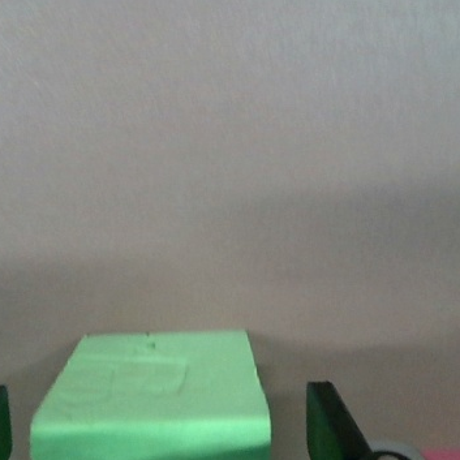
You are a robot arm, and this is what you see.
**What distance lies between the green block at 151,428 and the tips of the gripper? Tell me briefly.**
4.4 cm away.

